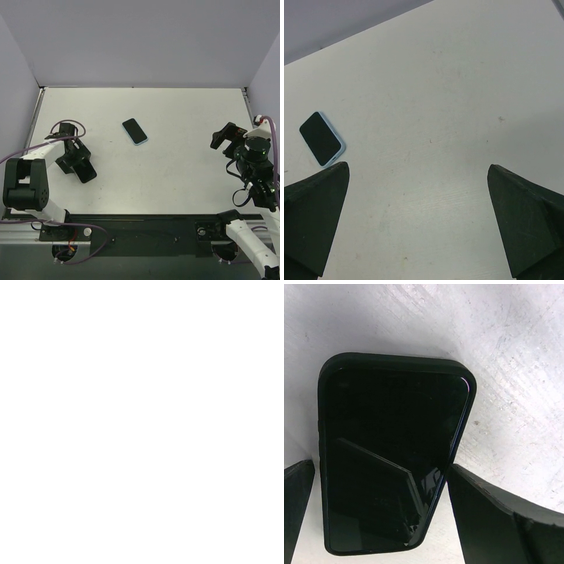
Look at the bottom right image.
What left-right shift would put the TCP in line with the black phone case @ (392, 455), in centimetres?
right 0.8 cm

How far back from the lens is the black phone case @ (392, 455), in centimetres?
around 13.9 cm

